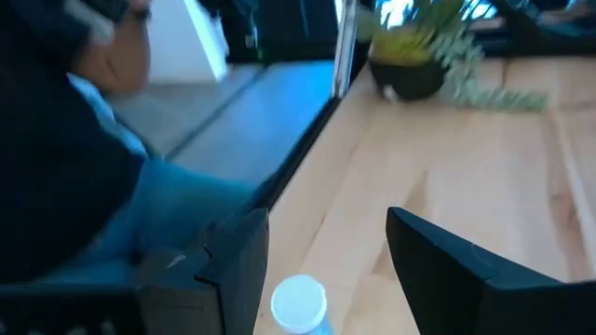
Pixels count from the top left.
Sideways and up-down adjustment to point the claw at the bottle?
1. left by 0.5 in, then down by 2.0 in 2. left by 0.5 in, then up by 2.0 in
Answer: 1
How far back from the lens is the bottle?
1. 5.5 in 2. 10.7 in
Answer: 1
